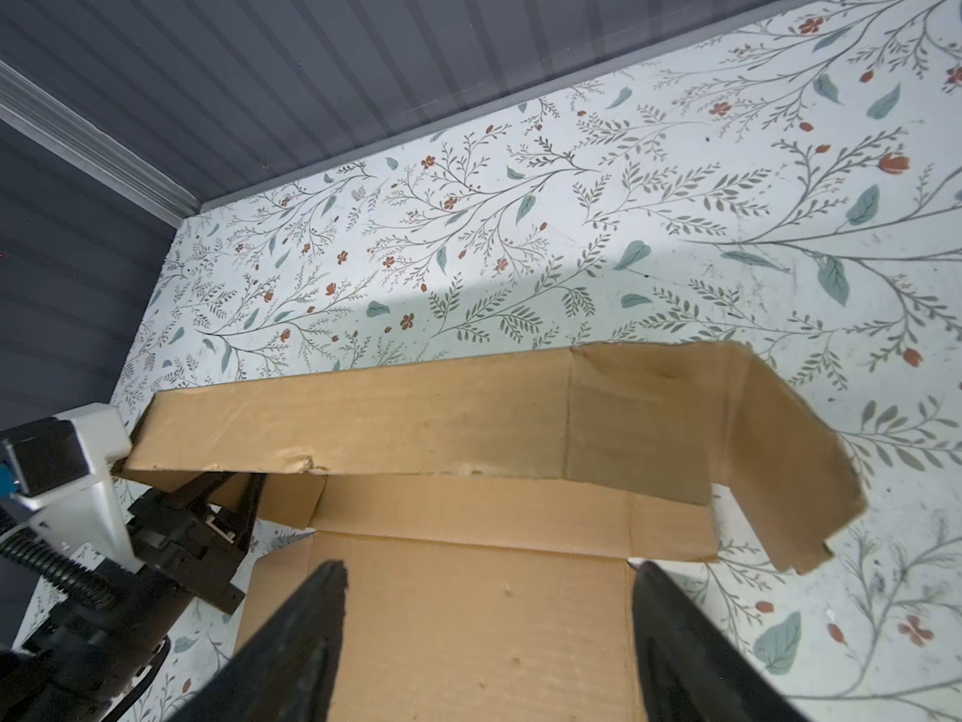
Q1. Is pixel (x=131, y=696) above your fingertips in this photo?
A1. No.

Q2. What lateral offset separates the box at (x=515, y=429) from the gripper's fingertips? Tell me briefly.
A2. Maybe 0.011 m right.

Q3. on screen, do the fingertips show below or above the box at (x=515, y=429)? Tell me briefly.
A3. In the frame, the fingertips are below the box at (x=515, y=429).

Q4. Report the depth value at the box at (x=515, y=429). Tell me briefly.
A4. Approximately 0.137 m.

